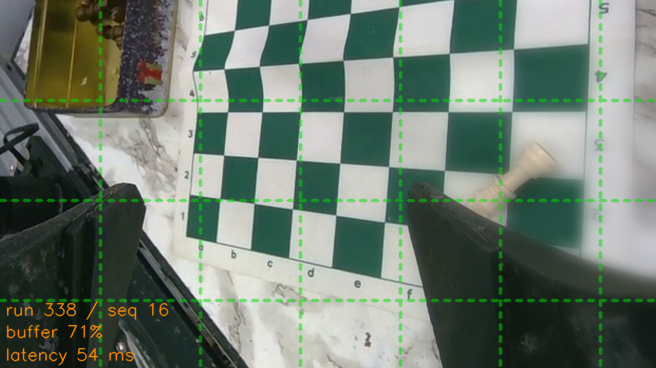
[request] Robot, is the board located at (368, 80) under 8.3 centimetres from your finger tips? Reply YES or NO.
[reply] NO
